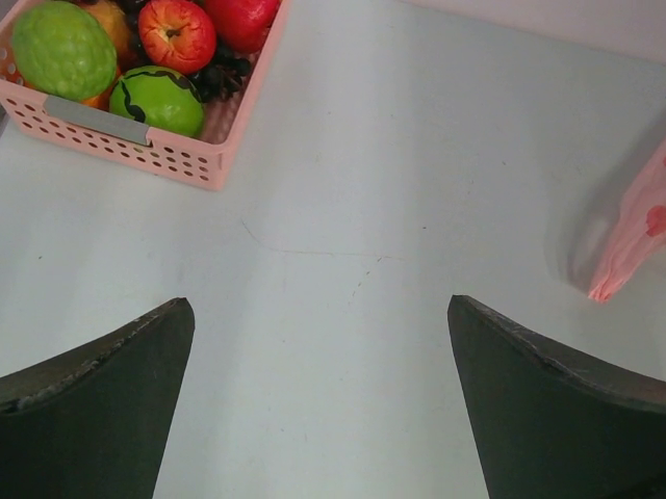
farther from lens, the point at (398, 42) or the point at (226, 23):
point at (398, 42)
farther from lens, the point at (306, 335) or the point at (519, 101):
point at (519, 101)
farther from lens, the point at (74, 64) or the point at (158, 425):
point at (74, 64)
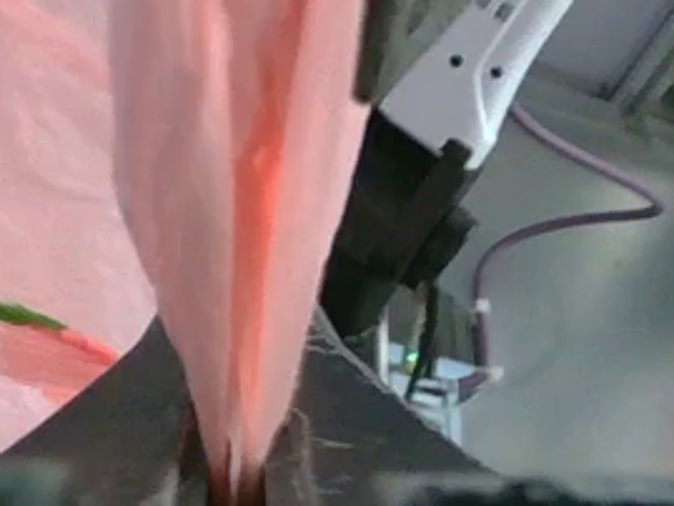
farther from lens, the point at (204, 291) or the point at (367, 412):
point at (367, 412)
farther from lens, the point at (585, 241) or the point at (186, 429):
point at (585, 241)
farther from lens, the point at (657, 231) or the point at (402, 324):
point at (657, 231)
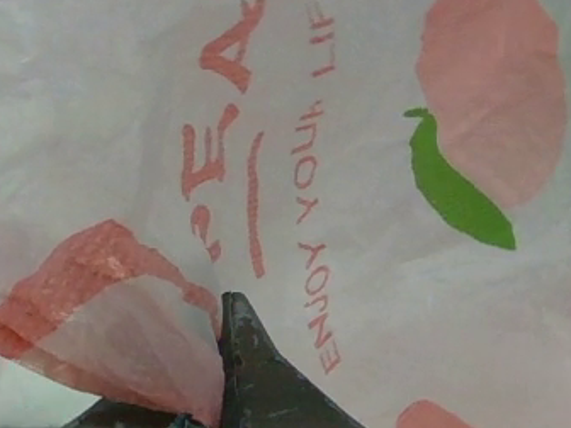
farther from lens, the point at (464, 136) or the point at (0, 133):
point at (464, 136)
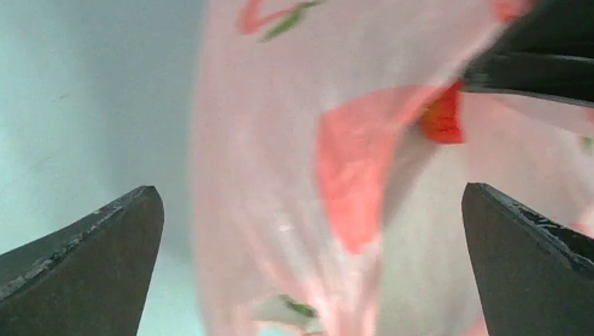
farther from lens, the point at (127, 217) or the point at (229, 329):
point at (229, 329)
